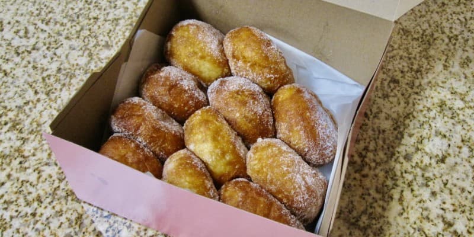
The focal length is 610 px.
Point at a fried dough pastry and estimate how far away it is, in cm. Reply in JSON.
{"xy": [287, 178], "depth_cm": 64.3}
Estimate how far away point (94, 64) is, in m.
0.803
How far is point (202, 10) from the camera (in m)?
0.801
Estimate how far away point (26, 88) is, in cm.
77.1
